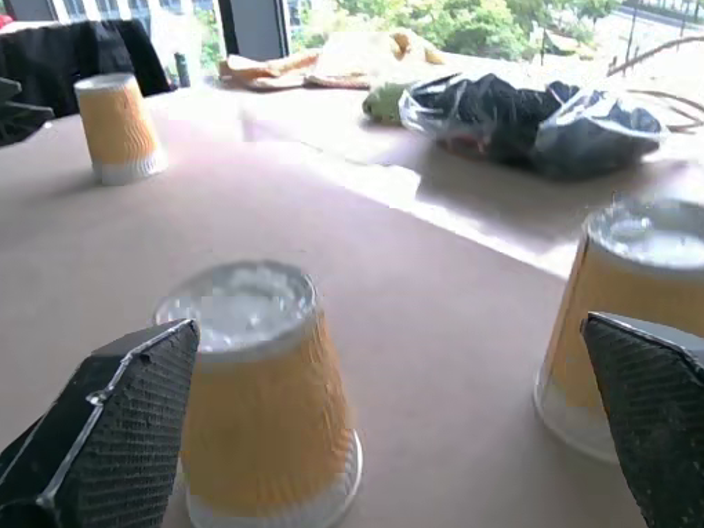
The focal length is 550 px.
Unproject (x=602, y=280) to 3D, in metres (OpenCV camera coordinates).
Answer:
(0.092, 0.006, 0.203)

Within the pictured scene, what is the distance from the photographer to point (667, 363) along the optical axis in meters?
0.077

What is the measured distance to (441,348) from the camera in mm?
273

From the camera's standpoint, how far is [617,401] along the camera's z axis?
0.093 m

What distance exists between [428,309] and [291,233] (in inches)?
5.36

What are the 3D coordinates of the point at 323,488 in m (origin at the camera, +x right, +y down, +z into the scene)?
(-0.010, 0.081, 0.195)

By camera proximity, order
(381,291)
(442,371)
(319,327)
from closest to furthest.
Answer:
(319,327) → (442,371) → (381,291)

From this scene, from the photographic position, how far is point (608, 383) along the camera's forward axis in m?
0.096

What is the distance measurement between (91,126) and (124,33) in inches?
29.66

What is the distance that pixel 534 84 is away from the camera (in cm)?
44.8

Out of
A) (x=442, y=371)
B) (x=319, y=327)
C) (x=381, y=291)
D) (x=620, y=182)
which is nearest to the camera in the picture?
(x=319, y=327)

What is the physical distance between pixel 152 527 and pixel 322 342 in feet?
0.357

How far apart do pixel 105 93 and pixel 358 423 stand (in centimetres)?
39.3

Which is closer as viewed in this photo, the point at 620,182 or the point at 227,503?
the point at 227,503

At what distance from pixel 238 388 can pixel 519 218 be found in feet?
0.918

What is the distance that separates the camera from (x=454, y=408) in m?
0.237

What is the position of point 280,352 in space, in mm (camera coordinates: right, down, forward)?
(-22, 27, 167)

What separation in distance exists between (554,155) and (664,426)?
375 mm

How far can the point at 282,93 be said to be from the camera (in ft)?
2.489

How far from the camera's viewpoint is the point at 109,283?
357mm

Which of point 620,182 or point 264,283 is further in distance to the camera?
point 620,182

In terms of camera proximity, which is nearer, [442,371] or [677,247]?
[677,247]

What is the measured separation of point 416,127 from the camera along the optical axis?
0.492m
